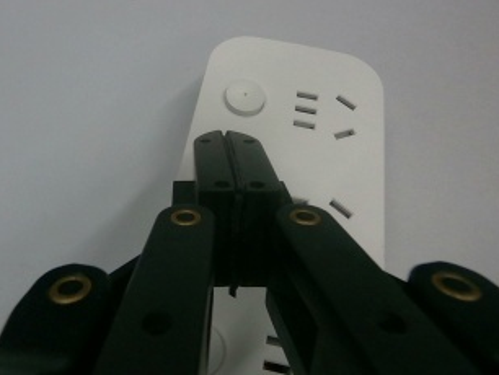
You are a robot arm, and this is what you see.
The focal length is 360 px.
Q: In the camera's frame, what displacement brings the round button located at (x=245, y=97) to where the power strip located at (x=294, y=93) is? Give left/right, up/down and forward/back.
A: 1.9 cm right, 0.2 cm up, 0.4 cm forward
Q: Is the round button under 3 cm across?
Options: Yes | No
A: Yes
